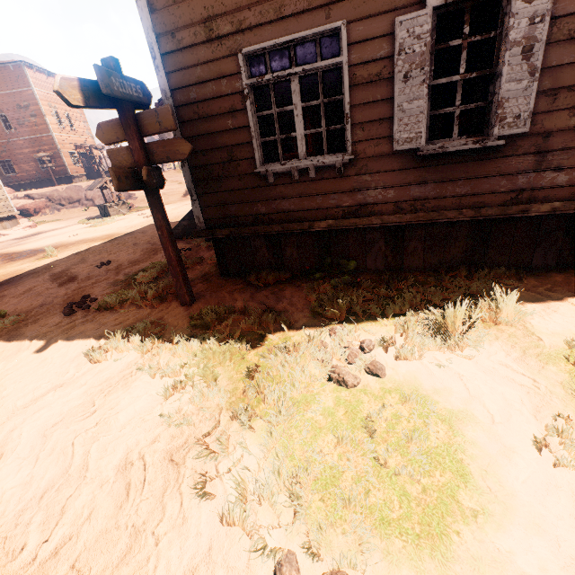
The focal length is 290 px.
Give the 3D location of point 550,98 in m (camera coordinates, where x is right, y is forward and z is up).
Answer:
(2.96, 3.24, 2.13)

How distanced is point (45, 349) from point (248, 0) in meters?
5.39

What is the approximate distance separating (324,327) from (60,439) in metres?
2.78

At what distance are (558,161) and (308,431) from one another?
425 centimetres

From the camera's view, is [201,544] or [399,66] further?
[399,66]

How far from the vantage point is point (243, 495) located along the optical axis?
6.03 ft

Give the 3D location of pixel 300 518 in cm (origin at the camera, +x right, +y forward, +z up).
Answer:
(7, 160, -129)

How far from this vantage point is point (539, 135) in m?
3.41

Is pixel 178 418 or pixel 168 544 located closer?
pixel 168 544

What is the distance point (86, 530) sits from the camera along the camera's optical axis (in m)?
1.82

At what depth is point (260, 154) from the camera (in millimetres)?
4348

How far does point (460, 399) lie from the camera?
91.9 inches

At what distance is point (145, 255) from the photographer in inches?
322

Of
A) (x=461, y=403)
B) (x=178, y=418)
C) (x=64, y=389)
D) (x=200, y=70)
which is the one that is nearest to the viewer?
(x=461, y=403)

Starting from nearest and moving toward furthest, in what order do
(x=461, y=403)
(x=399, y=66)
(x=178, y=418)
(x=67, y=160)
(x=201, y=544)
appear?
(x=201, y=544), (x=461, y=403), (x=178, y=418), (x=399, y=66), (x=67, y=160)

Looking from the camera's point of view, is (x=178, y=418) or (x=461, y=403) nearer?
(x=461, y=403)

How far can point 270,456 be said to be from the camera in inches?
82.4

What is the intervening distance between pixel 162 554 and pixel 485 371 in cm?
276

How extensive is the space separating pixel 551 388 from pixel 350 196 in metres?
3.15

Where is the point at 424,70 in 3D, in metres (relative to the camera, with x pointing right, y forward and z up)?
(1.61, 3.37, 2.54)

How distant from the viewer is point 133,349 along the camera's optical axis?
367 centimetres

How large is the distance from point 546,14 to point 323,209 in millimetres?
3028

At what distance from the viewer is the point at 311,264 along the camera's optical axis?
5.05m
